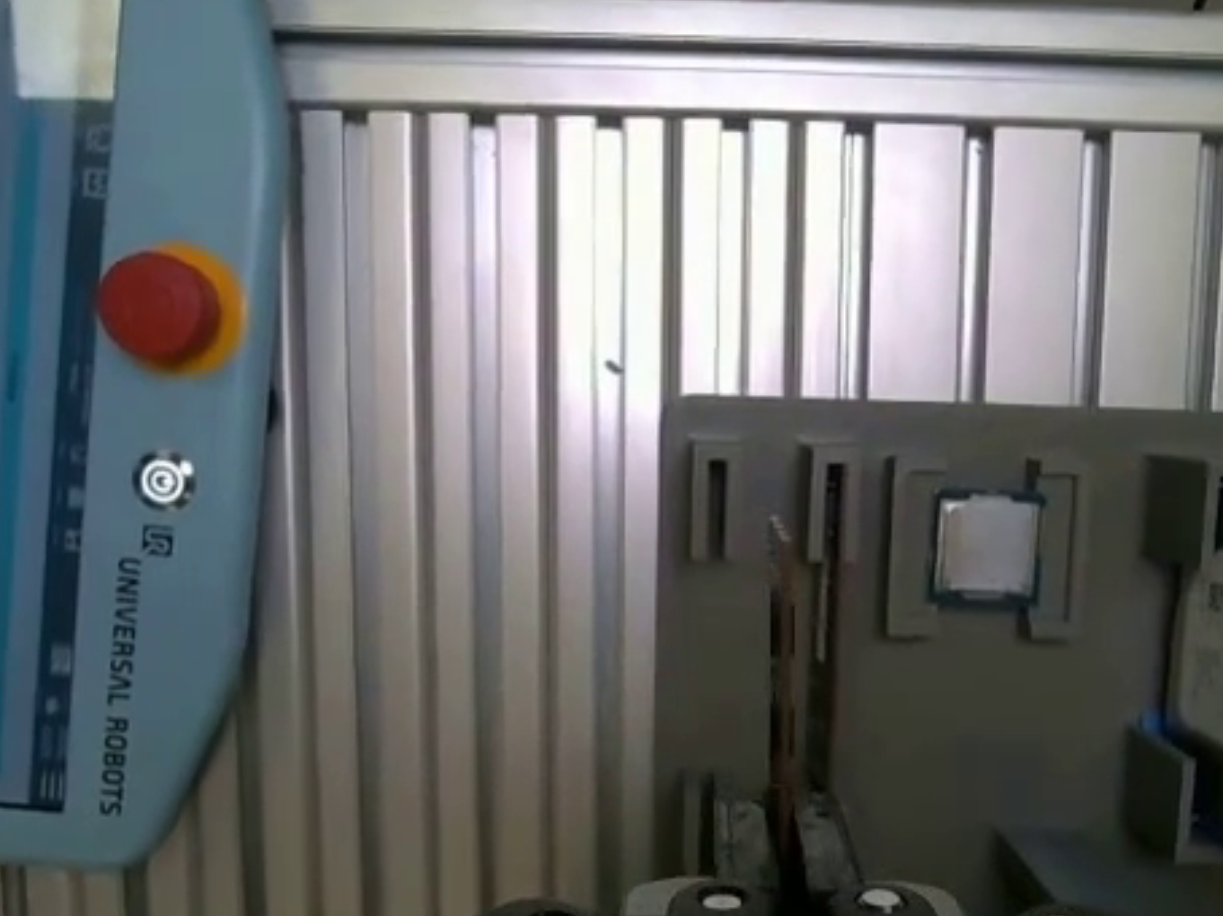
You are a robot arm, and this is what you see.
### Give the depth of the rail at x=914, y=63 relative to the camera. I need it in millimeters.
Approximately 341 millimeters

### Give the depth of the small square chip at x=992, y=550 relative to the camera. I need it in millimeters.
Approximately 339 millimeters

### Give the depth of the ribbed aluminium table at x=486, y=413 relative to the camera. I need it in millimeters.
Approximately 345 millimeters

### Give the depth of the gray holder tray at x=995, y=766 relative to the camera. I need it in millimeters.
Approximately 360 millimeters

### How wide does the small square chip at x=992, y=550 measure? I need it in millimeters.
Approximately 34 millimeters

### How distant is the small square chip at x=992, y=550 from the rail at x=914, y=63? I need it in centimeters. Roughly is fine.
Approximately 16 centimeters

